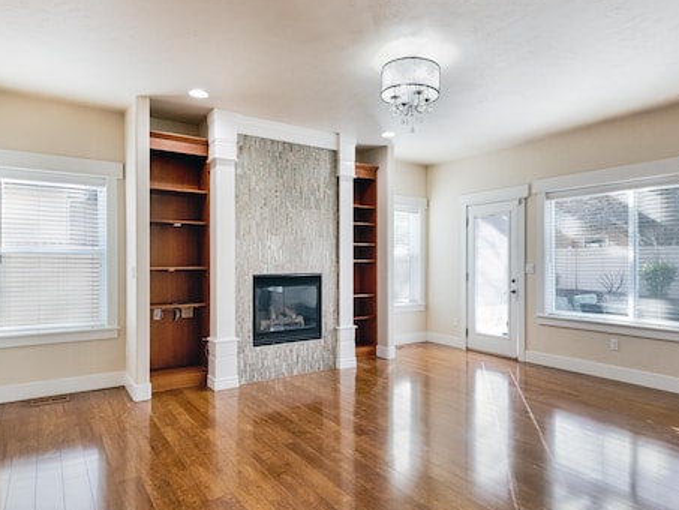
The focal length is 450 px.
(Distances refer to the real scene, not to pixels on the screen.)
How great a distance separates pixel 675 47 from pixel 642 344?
288cm

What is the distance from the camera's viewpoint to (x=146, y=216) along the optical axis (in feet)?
14.0

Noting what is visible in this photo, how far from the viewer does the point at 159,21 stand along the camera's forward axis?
295 centimetres

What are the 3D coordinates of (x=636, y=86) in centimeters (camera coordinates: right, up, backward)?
(258, 146, -388)

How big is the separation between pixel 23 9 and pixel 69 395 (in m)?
3.28

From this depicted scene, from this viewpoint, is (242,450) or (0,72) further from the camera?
(0,72)

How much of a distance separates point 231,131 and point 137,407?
2.78 meters

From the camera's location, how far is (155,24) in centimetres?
299

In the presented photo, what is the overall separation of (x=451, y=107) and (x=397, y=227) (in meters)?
2.77

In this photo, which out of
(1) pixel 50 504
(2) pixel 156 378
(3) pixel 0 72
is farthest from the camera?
(2) pixel 156 378

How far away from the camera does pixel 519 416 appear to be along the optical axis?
12.1 ft

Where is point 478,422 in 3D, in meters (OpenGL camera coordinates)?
(1.12, -1.34, -3.57)

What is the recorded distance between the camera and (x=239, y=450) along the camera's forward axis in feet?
10.1

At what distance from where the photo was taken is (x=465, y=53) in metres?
3.32

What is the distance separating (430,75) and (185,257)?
323 cm

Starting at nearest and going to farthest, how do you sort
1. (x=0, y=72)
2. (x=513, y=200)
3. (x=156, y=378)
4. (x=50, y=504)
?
1. (x=50, y=504)
2. (x=0, y=72)
3. (x=156, y=378)
4. (x=513, y=200)

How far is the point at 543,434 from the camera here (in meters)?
3.30

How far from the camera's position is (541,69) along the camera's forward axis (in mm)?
3580

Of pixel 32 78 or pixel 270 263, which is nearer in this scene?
pixel 32 78

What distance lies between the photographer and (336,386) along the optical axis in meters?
4.67

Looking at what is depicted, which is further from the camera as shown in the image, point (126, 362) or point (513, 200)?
point (513, 200)

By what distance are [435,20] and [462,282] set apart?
436 cm

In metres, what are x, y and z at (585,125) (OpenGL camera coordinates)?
(2.75, 1.44, -4.98)
